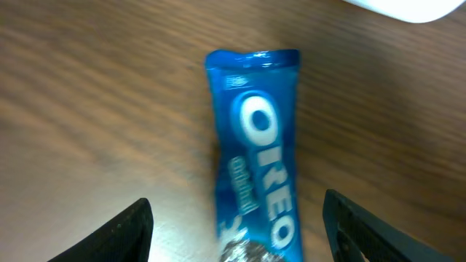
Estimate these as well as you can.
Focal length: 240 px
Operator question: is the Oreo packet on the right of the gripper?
Yes.
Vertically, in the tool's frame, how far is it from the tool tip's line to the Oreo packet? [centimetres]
up: 3.9
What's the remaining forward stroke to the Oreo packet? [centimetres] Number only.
7.9
